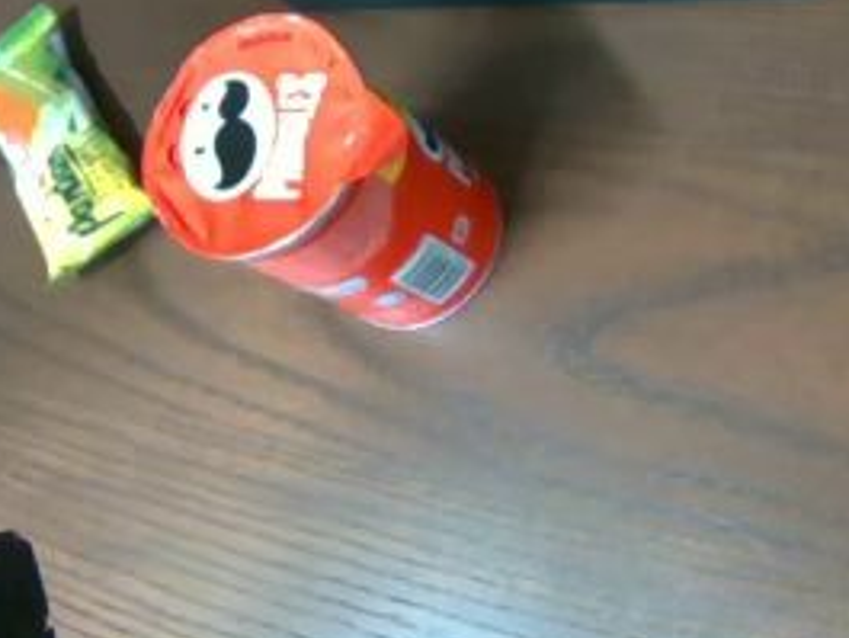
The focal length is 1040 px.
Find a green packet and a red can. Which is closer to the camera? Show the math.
Green packet: at (20, 91), depth ≈ 43.1 cm
Red can: at (305, 184), depth ≈ 27.3 cm
Comparison: 27.3 < 43.1
Closer to the camera: red can
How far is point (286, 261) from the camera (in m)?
0.281
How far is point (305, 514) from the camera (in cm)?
35.4
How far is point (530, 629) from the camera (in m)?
0.317
